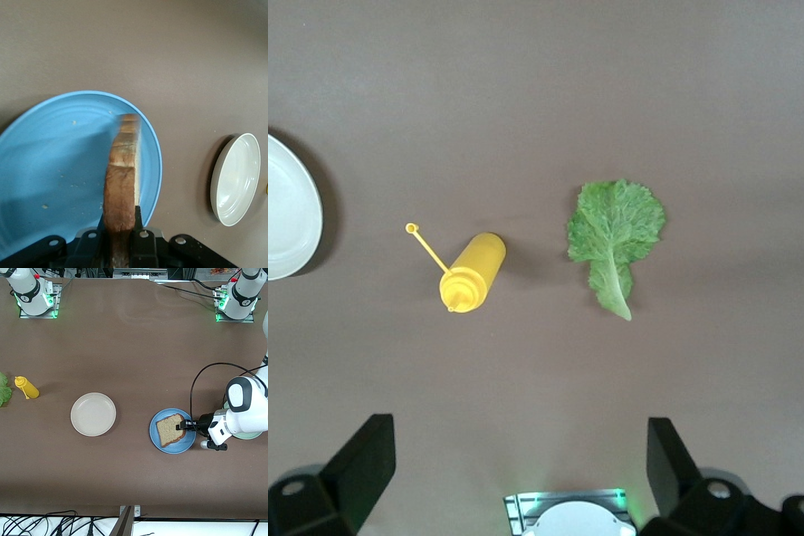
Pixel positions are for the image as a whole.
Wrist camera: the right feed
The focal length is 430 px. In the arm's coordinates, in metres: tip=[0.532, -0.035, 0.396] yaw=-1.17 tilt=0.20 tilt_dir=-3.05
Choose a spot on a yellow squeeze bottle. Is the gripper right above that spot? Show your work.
Yellow squeeze bottle: pixel (473, 272)
Where the gripper would land: (560, 220)
Gap right in the image ≈ -0.082 m
Gap up in the image ≈ -0.025 m
Image right, in the arm's axes = (cos(yaw), sin(yaw)) = (cos(-1.17), sin(-1.17)) = (0.390, -0.921)
Image up, in the arm's axes = (-sin(yaw), cos(yaw)) = (0.921, 0.390)
Move = gap right * image right + gap up * image up = -0.082 * (0.390, -0.921) + (-0.025) * (0.921, 0.390) = (-0.055, 0.066) m
Goal = tip + move = (0.532, -0.035) + (-0.055, 0.066) = (0.477, 0.031) m
Length of the move = sqrt((-0.055)^2 + 0.066^2) = 0.086 m
Lined up (within 0.02 m)? 0.086 >= 0.02, so no
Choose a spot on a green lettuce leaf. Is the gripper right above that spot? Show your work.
Green lettuce leaf: pixel (614, 238)
Where the gripper would land: (560, 220)
Gap right in the image ≈ 0.066 m
Gap up in the image ≈ -0.017 m
Image right, in the arm's axes = (cos(yaw), sin(yaw)) = (cos(-1.17), sin(-1.17)) = (0.390, -0.921)
Image up, in the arm's axes = (-sin(yaw), cos(yaw)) = (0.921, 0.390)
Move = gap right * image right + gap up * image up = 0.066 * (0.390, -0.921) + (-0.017) * (0.921, 0.390) = (0.010, -0.067) m
Goal = tip + move = (0.532, -0.035) + (0.010, -0.067) = (0.542, -0.102) m
Length of the move = sqrt(0.010^2 + (-0.067)^2) = 0.068 m
Lined up (within 0.02 m)? 0.068 >= 0.02, so no
